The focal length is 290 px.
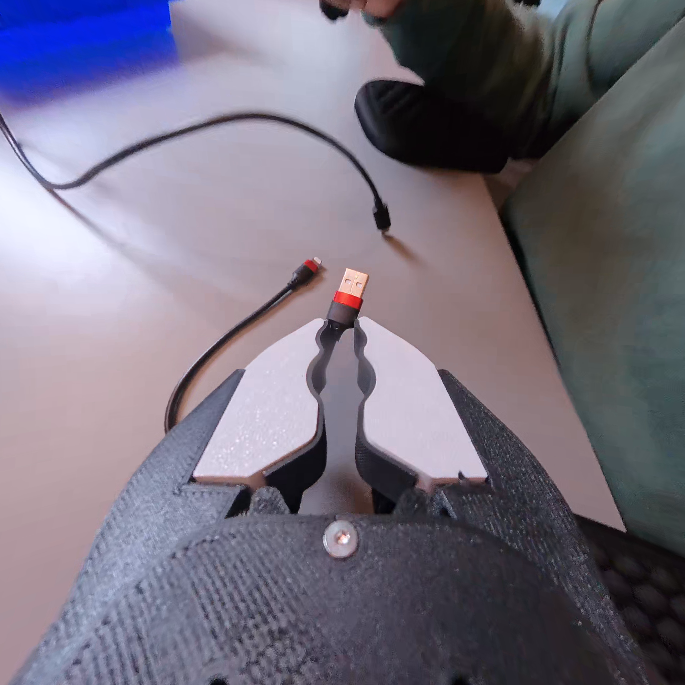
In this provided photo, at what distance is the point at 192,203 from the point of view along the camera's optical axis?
211mm

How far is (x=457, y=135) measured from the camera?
0.312 m

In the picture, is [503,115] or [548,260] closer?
[548,260]

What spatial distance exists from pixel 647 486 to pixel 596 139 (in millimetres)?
259

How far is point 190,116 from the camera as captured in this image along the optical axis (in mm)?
251

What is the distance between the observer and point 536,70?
0.309 metres

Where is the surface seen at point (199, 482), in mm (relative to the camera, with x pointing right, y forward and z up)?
(-31, 63, -31)

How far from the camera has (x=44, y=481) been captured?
125mm

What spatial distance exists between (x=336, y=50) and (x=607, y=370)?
0.481 metres

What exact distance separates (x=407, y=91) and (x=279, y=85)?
142 mm

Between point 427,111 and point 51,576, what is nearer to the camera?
point 51,576

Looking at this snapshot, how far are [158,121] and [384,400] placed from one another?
30.3cm

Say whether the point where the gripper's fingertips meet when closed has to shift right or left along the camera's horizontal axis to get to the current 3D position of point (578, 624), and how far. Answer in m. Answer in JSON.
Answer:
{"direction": "right", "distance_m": 0.034}

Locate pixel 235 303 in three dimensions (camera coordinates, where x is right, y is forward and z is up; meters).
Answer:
(-0.069, 0.185, 0.025)

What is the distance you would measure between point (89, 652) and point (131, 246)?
0.205 metres

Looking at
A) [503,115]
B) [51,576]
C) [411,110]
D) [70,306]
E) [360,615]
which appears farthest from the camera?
[503,115]

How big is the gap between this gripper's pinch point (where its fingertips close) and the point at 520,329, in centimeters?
17.5

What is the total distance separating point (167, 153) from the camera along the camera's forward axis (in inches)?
8.90

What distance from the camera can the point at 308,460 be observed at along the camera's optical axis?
70 millimetres

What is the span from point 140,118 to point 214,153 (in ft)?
0.212

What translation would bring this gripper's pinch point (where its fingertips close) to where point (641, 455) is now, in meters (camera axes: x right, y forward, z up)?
(0.186, 0.034, -0.079)

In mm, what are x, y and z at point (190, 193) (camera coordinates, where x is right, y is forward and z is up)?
(-113, 214, 111)

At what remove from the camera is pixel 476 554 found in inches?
1.89

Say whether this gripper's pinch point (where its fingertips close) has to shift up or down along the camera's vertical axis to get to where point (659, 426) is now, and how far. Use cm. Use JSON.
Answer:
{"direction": "down", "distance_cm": 5.9}

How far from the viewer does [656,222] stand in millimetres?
185

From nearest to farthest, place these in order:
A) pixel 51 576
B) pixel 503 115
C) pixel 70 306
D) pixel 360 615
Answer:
pixel 360 615 → pixel 51 576 → pixel 70 306 → pixel 503 115
